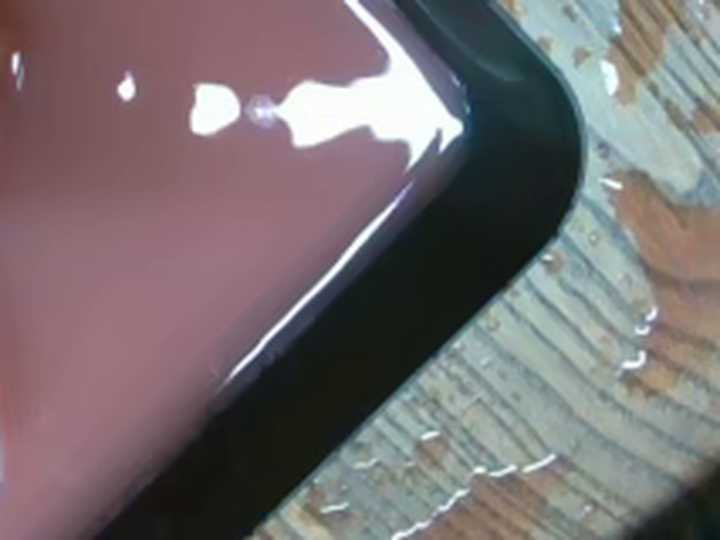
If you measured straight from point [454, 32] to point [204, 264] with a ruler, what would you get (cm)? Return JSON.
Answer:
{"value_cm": 7.0}
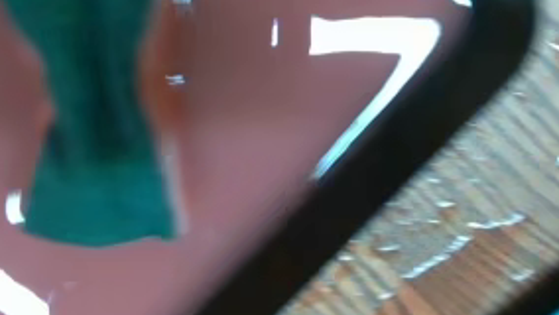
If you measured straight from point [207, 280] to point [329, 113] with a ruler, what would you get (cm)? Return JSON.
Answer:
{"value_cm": 7.8}
